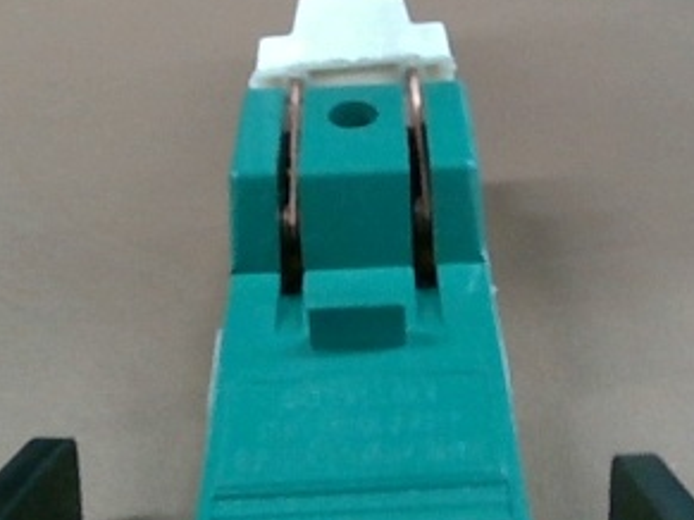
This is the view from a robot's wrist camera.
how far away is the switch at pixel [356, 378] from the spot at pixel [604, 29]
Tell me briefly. The estimated distance from the switch at pixel [356, 378] to the spot at pixel [604, 29] is 179mm.
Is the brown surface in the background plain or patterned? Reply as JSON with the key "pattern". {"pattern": "plain"}
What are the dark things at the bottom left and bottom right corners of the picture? They are the black fingertips of the gripper.
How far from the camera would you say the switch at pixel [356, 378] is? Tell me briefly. From the viewpoint of this photo, the switch at pixel [356, 378] is 138mm away.
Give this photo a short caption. Green and white knife switch on a brown surface
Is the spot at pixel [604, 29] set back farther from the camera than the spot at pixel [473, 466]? yes
